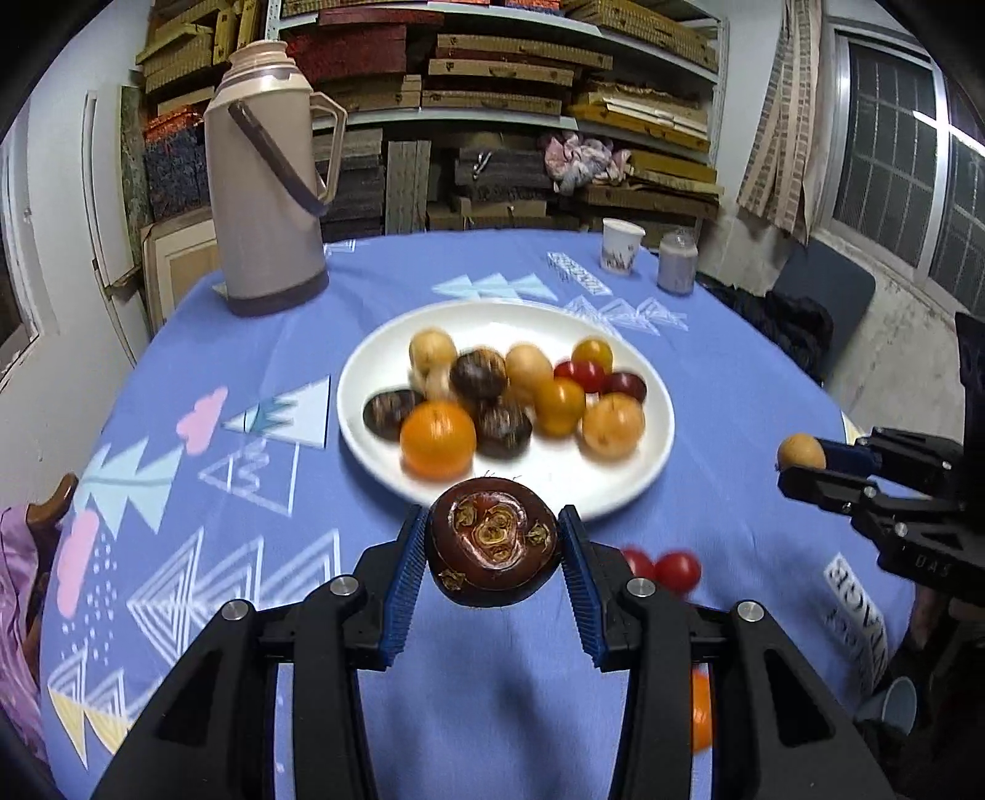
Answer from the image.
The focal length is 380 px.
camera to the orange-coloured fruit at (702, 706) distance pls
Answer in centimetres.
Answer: Roughly 11.6 centimetres from the viewpoint.
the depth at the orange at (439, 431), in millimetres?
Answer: Around 222 millimetres.
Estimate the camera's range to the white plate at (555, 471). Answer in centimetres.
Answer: Maybe 25.5 centimetres.
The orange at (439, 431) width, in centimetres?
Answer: My estimate is 4.7 centimetres.
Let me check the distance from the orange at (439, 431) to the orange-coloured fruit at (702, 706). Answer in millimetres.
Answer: Straight line: 207 millimetres.
